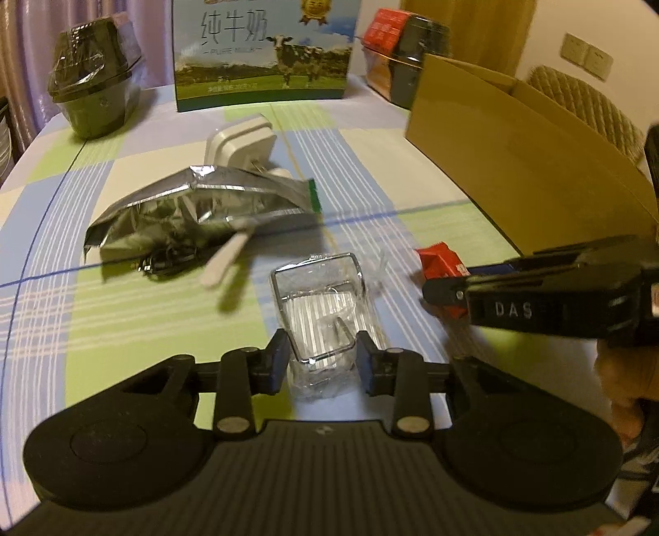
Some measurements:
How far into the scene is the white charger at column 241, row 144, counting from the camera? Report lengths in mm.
231
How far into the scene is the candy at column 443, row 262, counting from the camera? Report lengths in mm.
194
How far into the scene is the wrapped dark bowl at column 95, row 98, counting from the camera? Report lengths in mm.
266
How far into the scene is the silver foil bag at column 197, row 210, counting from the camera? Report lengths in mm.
190
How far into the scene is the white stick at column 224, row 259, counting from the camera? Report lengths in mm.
183
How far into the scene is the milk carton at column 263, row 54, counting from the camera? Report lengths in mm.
360
